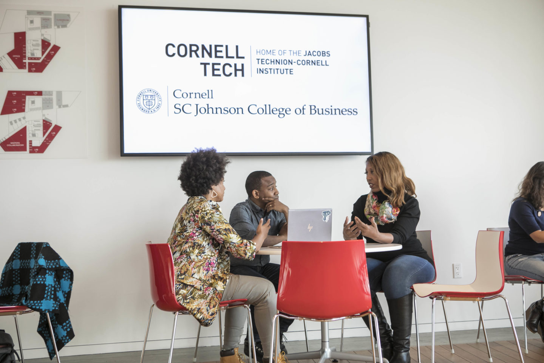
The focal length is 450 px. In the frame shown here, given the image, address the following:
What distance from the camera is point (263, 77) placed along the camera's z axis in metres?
3.55

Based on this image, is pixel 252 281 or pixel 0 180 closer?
pixel 252 281

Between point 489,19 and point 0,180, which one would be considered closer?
point 0,180

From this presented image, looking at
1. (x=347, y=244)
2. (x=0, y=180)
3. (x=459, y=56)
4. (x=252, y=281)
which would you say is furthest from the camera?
(x=459, y=56)

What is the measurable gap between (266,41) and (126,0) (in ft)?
3.61

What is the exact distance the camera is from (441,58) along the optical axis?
3.84m

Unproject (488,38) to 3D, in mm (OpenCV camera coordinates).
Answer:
(1865, -1230, 3906)

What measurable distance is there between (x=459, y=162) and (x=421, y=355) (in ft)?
5.45

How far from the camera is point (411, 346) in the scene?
3.25m

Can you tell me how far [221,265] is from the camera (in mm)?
2518

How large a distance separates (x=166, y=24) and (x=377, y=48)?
170cm

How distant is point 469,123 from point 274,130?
1699mm

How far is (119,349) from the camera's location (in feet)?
10.9

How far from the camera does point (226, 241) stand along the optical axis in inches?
94.3

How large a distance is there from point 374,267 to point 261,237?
2.61 feet

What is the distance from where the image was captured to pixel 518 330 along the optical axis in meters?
3.64

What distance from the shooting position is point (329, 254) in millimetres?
2062

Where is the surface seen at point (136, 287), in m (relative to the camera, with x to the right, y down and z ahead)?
(-1.01, 0.79, 3.37)

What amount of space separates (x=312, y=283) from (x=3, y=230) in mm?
2424

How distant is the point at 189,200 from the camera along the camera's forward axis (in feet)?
8.29

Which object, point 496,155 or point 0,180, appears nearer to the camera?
point 0,180

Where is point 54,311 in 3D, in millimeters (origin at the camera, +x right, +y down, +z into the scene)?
(-1228, 734, 2562)

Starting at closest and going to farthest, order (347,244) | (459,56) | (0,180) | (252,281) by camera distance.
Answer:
(347,244) → (252,281) → (0,180) → (459,56)
